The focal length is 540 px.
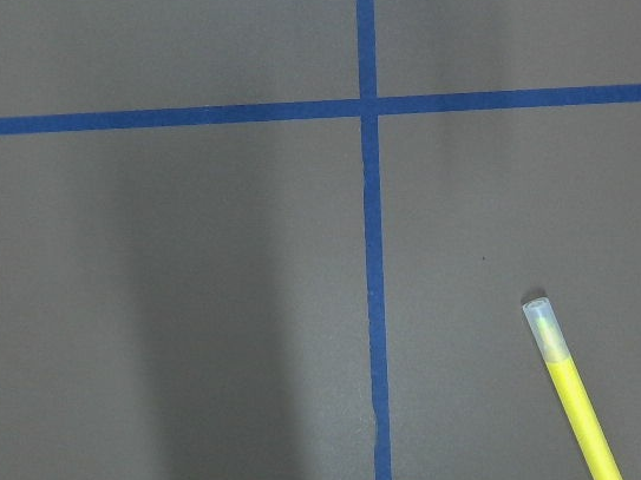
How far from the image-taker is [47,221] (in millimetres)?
334

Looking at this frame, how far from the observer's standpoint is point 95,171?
1.078ft

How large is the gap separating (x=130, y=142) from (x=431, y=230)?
0.609 feet

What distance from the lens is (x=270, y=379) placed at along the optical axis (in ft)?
1.109

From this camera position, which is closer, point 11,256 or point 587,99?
point 587,99

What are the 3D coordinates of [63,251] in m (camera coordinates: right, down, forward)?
(-0.155, 0.007, 0.336)

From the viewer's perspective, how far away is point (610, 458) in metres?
0.323

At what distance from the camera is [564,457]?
334 millimetres

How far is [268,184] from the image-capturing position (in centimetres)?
32.3

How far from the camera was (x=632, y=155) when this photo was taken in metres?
0.309

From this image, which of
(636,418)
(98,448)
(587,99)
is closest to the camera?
(587,99)

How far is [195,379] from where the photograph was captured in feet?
1.118

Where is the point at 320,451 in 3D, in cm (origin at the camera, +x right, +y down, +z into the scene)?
(0.0, 13.1, 34.2)

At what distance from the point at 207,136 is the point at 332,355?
0.152 metres

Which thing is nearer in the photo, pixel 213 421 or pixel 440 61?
pixel 440 61

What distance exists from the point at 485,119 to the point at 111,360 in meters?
0.268

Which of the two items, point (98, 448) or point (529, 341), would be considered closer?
point (529, 341)

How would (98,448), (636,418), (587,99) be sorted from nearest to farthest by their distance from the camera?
1. (587,99)
2. (636,418)
3. (98,448)

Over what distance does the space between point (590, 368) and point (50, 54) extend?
14.64 inches

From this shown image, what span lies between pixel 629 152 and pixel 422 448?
217mm

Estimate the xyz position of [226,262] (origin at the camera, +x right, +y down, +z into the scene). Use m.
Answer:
(-0.057, 0.013, 0.331)

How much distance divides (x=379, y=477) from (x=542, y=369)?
120 mm

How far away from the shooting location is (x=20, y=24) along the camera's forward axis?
32.0cm
